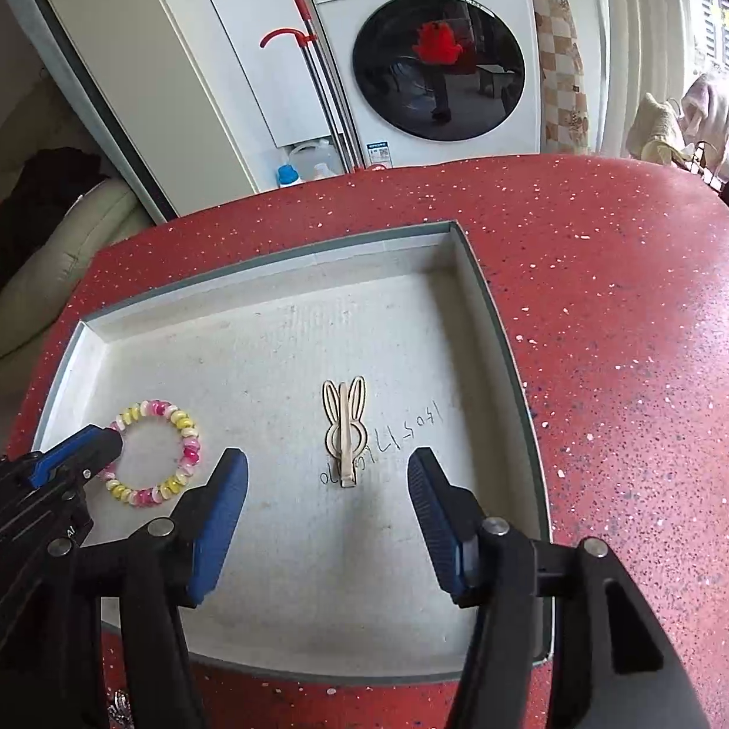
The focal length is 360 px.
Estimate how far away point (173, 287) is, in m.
0.224
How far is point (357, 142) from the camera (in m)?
0.934
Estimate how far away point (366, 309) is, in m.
0.206
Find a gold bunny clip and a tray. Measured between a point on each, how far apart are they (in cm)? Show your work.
Gold bunny clip: at (343, 406), depth ≈ 17.6 cm
Tray: at (327, 589), depth ≈ 13.2 cm
Difference across the image ≈ 7.5 cm
Depth difference = 17.6 - 13.2 = 4.4 cm
Distance = √(difference across the image² + depth difference²) = √(7.5² + 4.4²) = 8.7 cm
